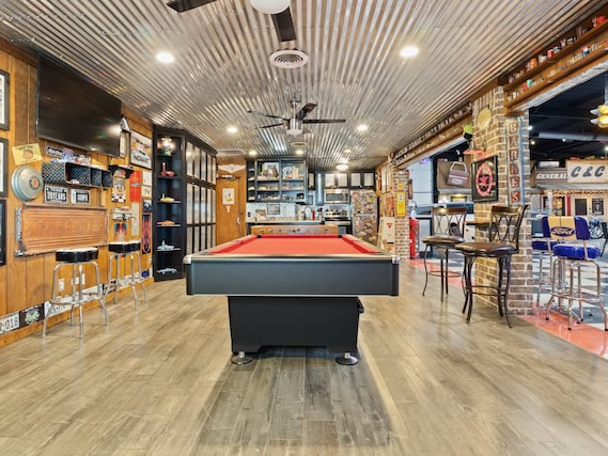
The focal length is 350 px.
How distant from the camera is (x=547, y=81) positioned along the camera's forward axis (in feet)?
11.8

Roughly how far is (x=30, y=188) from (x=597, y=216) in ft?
64.4

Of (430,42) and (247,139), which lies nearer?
(430,42)

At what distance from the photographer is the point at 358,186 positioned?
1235cm

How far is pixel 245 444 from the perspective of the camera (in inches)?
70.3

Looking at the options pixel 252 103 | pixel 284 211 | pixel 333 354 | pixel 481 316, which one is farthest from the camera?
pixel 284 211

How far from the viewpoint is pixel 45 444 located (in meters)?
1.76

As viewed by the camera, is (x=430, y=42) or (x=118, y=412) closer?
(x=118, y=412)

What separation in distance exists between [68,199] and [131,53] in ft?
6.22

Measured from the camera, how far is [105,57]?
3673 mm

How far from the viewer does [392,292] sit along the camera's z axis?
2063mm

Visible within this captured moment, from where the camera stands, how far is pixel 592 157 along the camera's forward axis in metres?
11.8

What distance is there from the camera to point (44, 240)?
377 centimetres

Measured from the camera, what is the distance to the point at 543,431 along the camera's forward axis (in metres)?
1.94

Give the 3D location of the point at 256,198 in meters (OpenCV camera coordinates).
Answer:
(-1.40, -0.88, 10.39)

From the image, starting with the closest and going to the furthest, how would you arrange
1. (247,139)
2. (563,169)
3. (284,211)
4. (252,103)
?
1. (252,103)
2. (247,139)
3. (284,211)
4. (563,169)

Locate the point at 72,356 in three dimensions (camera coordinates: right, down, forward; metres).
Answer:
(-2.00, 1.10, 2.97)

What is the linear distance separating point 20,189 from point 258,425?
3323 mm

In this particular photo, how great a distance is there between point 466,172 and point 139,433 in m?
10.5

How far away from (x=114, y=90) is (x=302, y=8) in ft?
10.1

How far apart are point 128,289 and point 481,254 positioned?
5.12 meters

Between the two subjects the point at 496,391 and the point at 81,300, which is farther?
the point at 81,300

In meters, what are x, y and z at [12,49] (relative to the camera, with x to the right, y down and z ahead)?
(-2.88, -1.76, 3.39)
